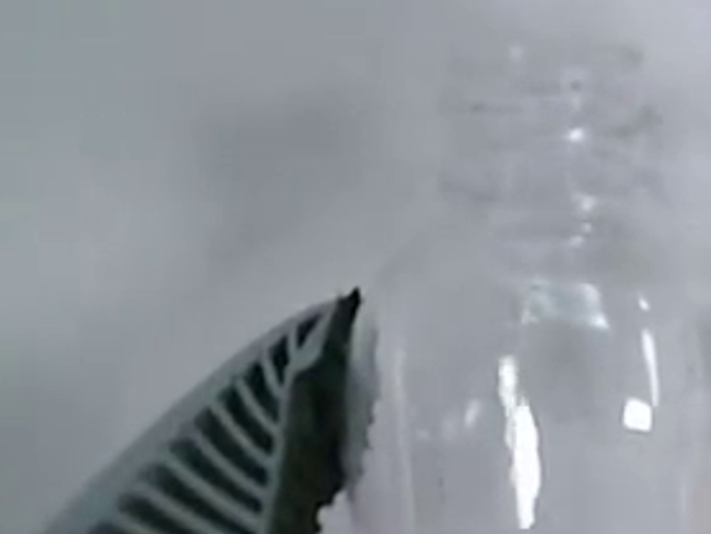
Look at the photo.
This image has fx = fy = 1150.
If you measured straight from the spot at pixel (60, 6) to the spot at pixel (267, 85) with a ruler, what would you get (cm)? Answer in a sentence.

The distance separating the spot at pixel (60, 6) and the spot at pixel (267, 85) is roughly 3.0 centimeters.

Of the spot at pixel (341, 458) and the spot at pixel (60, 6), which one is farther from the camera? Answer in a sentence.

Checking the spot at pixel (60, 6) against the spot at pixel (341, 458), the farther from the camera turns out to be the spot at pixel (60, 6).

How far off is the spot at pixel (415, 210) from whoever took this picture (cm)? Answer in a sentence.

The camera is separated from the spot at pixel (415, 210) by 15.2 centimeters.

